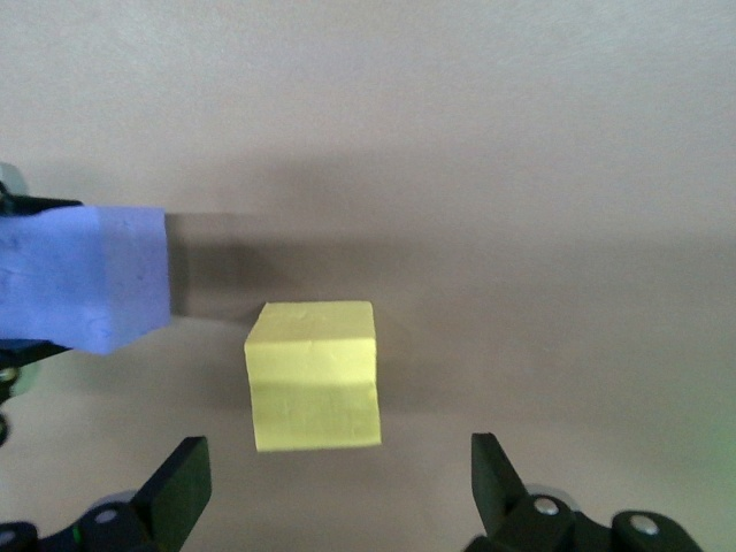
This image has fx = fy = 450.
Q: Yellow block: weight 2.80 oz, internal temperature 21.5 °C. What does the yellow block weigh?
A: 2.80 oz
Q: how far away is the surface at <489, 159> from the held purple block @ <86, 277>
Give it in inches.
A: 7.9in.
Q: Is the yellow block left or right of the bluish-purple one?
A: Right
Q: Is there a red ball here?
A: No, there isn't one.
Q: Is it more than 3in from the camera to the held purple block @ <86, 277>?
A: Yes.
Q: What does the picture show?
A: A yellow block sits on a plain pale surface between two black gripper fingers, while a bluish-purple block is held by black jaws at the left edge.
